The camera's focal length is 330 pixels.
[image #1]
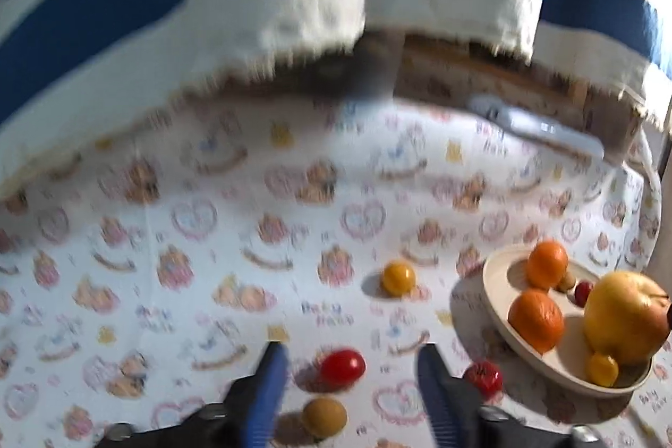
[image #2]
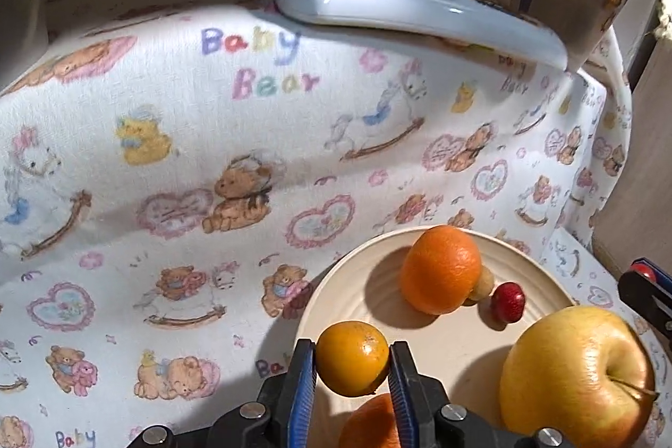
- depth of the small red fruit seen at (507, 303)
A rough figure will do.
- 19cm
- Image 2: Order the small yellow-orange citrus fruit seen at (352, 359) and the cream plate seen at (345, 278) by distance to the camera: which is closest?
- The small yellow-orange citrus fruit
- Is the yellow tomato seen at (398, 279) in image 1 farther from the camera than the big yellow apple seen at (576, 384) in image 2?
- Yes
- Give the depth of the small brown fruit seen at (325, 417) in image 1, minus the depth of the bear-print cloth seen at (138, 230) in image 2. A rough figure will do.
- 5cm
